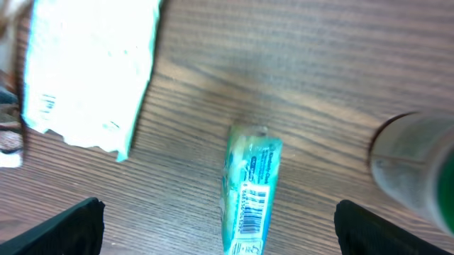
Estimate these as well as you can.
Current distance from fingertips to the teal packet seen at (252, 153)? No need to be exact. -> 4 centimeters
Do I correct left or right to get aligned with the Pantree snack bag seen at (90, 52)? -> left
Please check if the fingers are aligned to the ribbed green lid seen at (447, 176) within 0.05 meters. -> no
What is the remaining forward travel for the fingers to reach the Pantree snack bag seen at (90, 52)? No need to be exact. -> 8 centimeters
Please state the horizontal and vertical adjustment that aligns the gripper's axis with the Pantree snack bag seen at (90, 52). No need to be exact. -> 9 centimeters to the left / 5 centimeters up
